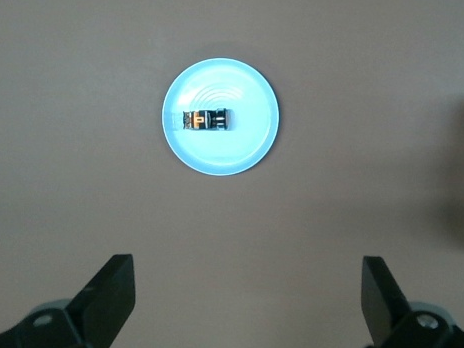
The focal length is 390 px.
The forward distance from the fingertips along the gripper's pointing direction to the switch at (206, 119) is 0.44 metres.
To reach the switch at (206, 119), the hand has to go left.
